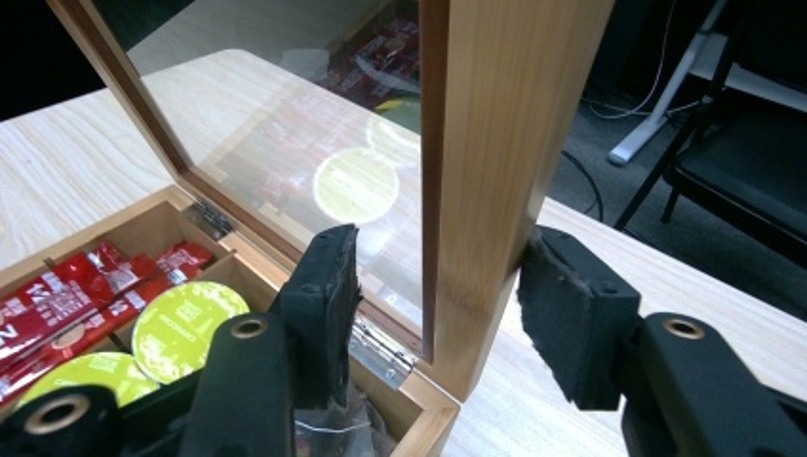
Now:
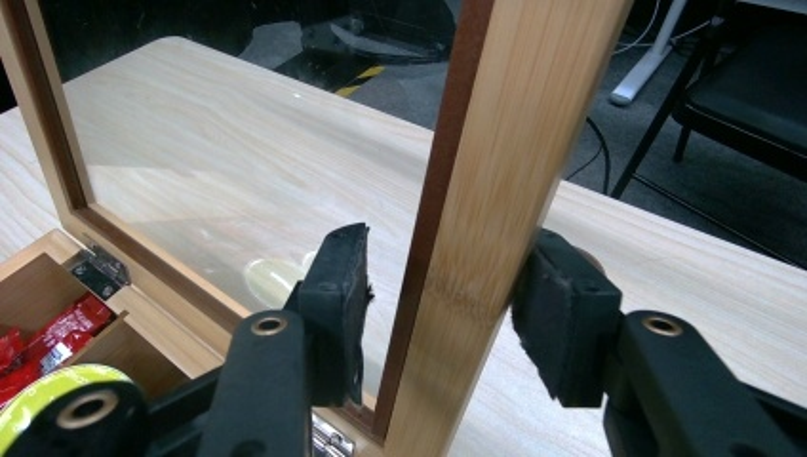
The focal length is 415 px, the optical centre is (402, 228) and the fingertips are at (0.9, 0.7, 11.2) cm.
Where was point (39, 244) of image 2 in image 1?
[161, 194]
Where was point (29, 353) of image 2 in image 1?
[151, 274]
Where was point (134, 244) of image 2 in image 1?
[230, 203]
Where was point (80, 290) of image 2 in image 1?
[194, 232]
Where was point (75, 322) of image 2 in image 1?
[184, 258]
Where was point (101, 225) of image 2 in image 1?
[202, 187]
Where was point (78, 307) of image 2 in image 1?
[184, 248]
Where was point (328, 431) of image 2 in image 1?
[392, 348]
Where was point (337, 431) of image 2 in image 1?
[399, 349]
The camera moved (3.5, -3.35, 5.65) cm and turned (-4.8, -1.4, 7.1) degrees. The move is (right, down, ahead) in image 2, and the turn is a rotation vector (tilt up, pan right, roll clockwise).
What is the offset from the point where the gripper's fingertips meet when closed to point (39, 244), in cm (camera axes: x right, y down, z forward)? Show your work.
Match in image 1: (161, 194)
Lens distortion: small
Corrected for the turn = (161, 194) rotated by (4.8, 1.4, -7.1) degrees = (168, 189)
Shift in x = 168 − 39 = 129 px
Pixels from centre = 168 − 402 = -234 px
Depth = (focal length × move right − pixels from centre × move ahead) / shift = (415 × 3.5 − (-234) × 5.65) / 129 = (1452.5 − (-1322.1)) / 129 = 2774.6 / 129 = 21.5 cm
Right of the camera ≈ -19.1 cm
Down from the camera ≈ 0.9 cm
From the fingertips = (right, down, depth) − fingertips = (-19.1, 0.9, 21.5) − (0.9, 0.7, 11.2) = (-20.0, 0.2, 10.3) cm
Would closing now pinch that exact spot? no
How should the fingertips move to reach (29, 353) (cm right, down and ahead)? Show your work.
Match in image 1: (151, 274)
Lens distortion: small
Corrected for the turn = (151, 274) rotated by (4.8, 1.4, -7.1) degrees = (172, 268)
Shift in x = 172 − 29 = 143 px
Pixels from centre = 172 − 402 = -230 px
Depth = (focal length × move right − pixels from centre × move ahead) / shift = (415 × 3.5 − (-230) × 5.65) / 143 = (1452.5 − (-1299.5)) / 143 = 2752 / 143 = 19.2 cm
Right of the camera = (x − centre x) × depth / focal length = (29 − 402) × 19.2 / 415 = -17.3 cm
Down from the camera = (y − centre y) × depth / focal length = (353 − 228) × 19.2 / 415 = 5.8 cm
From the fingertips = (right, down, depth) − fingertips = (-17.3, 5.8, 19.2) − (0.9, 0.7, 11.2) = (-18.2, 5.1, 8.0) cm
Would closing now pinch that exact spot? no
